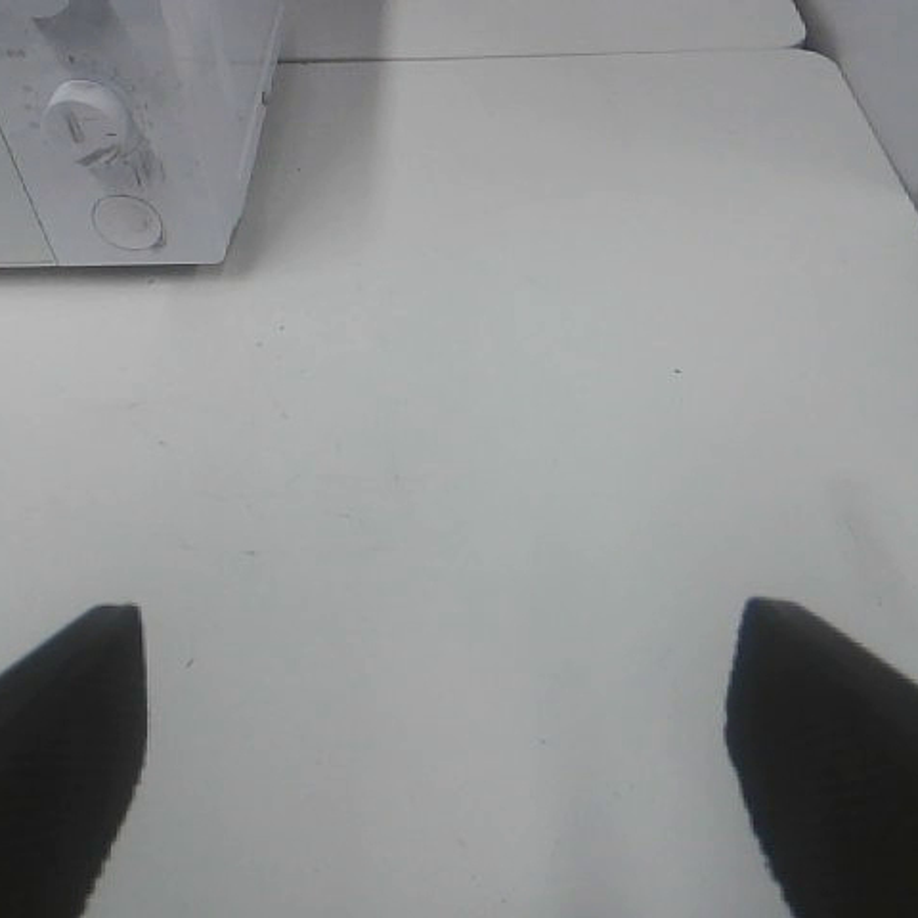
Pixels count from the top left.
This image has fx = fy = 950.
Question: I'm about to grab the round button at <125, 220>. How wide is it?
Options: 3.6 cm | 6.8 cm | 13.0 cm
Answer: 3.6 cm

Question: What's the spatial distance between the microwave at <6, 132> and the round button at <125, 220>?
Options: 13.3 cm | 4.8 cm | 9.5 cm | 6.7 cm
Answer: 6.7 cm

